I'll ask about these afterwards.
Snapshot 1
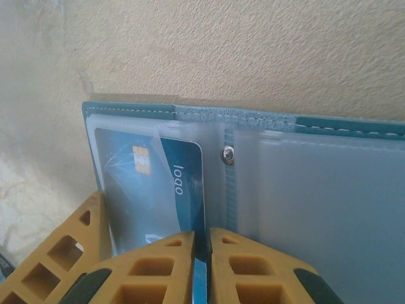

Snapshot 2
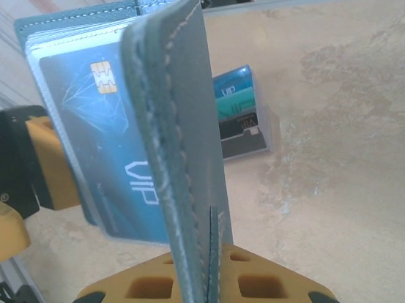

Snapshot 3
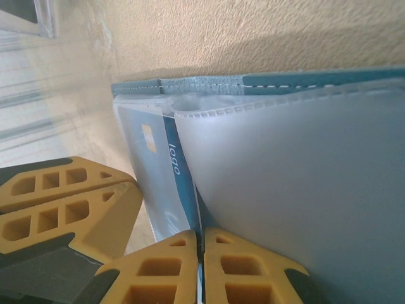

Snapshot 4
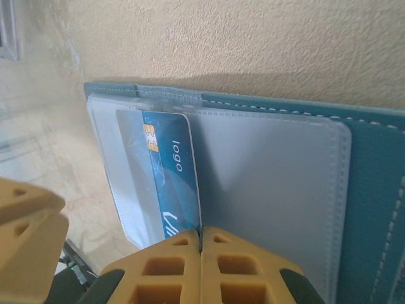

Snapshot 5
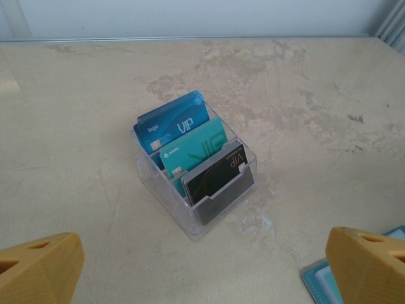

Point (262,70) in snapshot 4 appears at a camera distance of 0.070 m.
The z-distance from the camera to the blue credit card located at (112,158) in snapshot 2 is 0.117 m.
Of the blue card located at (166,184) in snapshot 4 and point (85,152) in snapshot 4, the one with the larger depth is point (85,152) in snapshot 4.
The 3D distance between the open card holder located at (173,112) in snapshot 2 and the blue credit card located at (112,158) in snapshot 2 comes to 0.073 m.
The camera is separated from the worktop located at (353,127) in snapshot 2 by 0.373 m.
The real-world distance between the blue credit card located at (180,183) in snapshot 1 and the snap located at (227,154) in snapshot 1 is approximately 0.022 m.
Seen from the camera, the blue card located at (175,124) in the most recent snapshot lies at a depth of 0.272 m.
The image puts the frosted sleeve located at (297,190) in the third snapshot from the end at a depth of 0.056 m.
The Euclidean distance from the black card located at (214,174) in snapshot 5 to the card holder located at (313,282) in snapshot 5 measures 0.145 m.
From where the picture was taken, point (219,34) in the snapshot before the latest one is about 0.076 m away.
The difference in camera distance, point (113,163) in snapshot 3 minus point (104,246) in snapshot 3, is 0.111 m.
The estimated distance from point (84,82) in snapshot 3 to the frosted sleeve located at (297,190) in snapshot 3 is 0.195 m.
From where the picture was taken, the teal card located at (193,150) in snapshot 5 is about 0.268 m away.
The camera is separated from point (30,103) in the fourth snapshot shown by 0.279 m.
